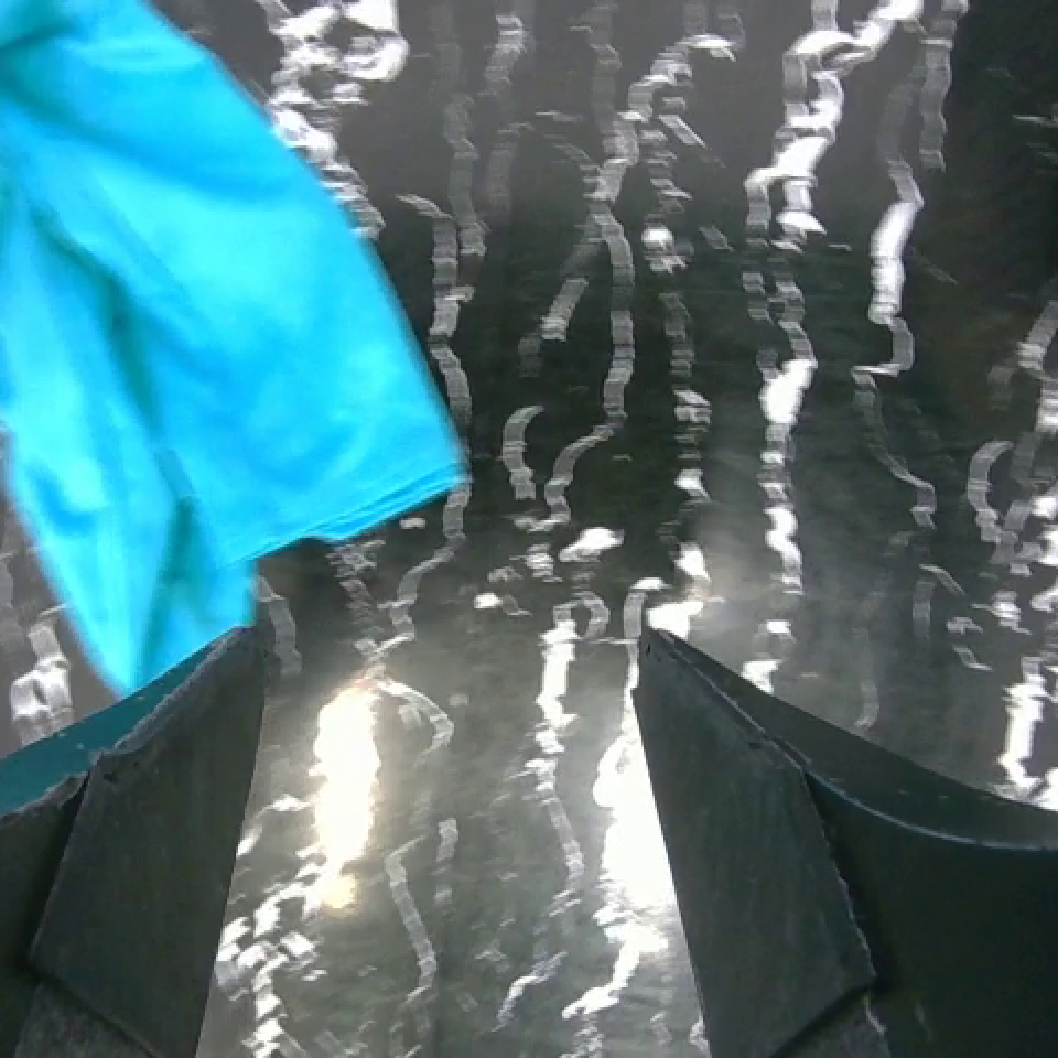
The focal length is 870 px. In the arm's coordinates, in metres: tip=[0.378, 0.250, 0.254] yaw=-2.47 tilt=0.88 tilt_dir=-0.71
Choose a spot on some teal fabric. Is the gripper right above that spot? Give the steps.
Teal fabric: pixel (18, 203)
Spot straight below the gripper: (576, 575)
Offset right in the picture: about -0.245 m
Offset up in the picture: about 0.171 m
Picture right, in the arm's axes = (cos(yaw), sin(yaw)) = (cos(-2.47), sin(-2.47)) = (-0.783, -0.622)
Picture up, in the arm's axes = (-sin(yaw), cos(yaw)) = (0.622, -0.783)
Move = offset right * picture right + offset up * picture up = -0.245 * (-0.783, -0.622) + 0.171 * (0.622, -0.783) = (0.298, 0.018) m
Target = tip + move = (0.378, 0.250) + (0.298, 0.018) = (0.676, 0.268) m
Length of the move = sqrt(0.298^2 + 0.018^2) = 0.299 m
Lined up (within 0.02 m)? 0.299 >= 0.02, so no
